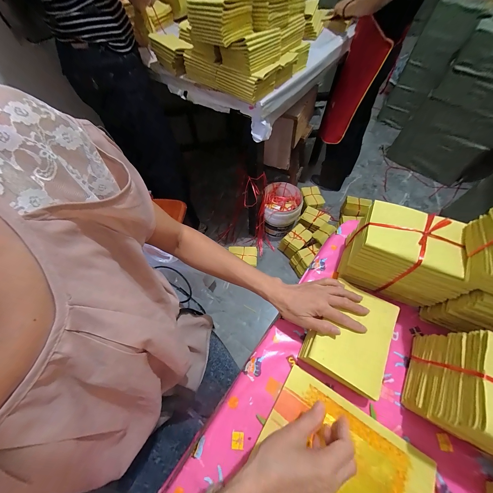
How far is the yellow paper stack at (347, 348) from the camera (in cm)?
37.5
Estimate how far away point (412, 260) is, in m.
0.34
